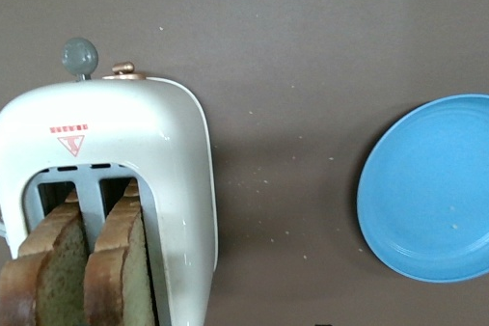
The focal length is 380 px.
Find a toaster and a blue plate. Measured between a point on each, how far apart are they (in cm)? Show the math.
Toaster: at (85, 135), depth ≈ 23.1 cm
Blue plate: at (445, 202), depth ≈ 39.7 cm
Offset across the image ≈ 32.3 cm
Depth offset = 39.7 - 23.1 = 16.6 cm
Straight-line distance = sqrt(offset across the image^2 + depth offset^2) = sqrt(32.3^2 + 16.6^2) = 36.3 cm
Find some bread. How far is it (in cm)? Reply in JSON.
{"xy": [117, 282], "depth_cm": 19.2}
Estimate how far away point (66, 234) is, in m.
0.233
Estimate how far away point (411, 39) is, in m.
0.362
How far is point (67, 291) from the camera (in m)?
0.228
